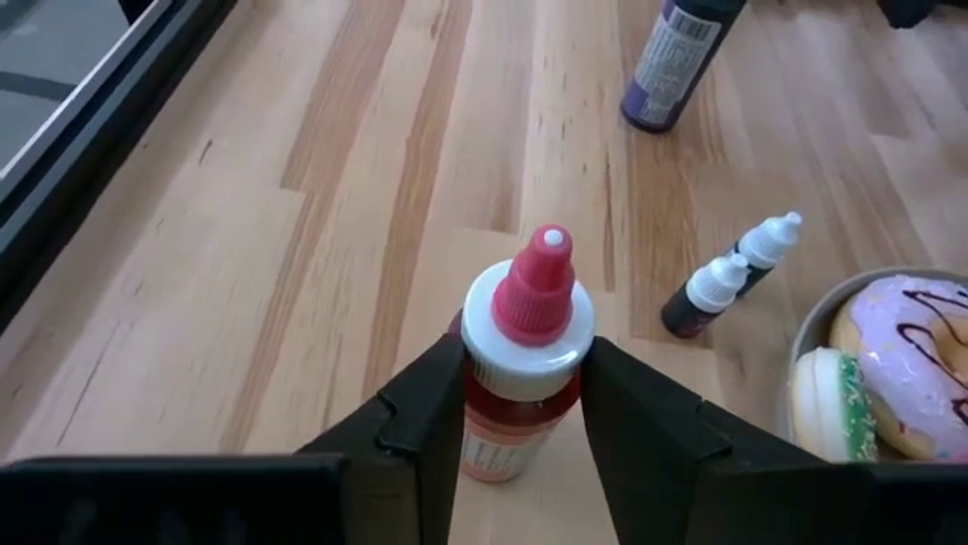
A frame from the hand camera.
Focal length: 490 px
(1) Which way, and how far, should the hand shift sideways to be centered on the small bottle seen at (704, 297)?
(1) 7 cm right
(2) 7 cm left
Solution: 1
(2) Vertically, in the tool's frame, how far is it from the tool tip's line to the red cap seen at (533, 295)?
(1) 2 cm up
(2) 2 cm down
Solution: 1
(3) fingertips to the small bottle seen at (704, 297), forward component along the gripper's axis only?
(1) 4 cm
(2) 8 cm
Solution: 2
